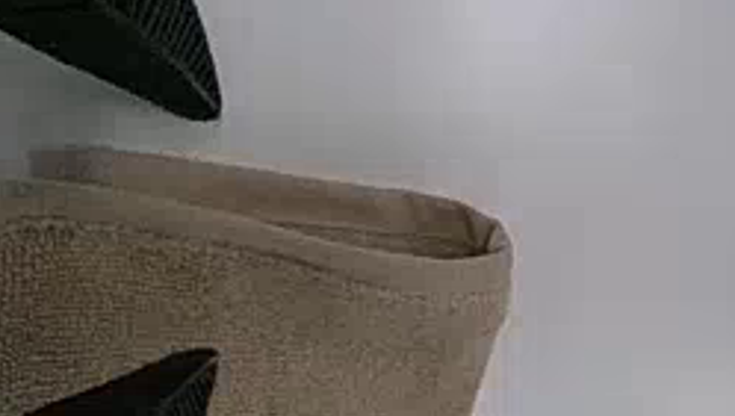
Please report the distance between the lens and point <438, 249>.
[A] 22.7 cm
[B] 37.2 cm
[A] 22.7 cm
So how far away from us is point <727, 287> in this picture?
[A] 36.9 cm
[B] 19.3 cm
[A] 36.9 cm
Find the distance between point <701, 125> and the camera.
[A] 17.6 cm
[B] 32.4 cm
[B] 32.4 cm
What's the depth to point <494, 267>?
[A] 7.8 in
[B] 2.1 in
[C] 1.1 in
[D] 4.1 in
[A] 7.8 in
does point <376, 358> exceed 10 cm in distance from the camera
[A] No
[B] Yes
[B] Yes
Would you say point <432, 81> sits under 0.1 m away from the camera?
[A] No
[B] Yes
[A] No
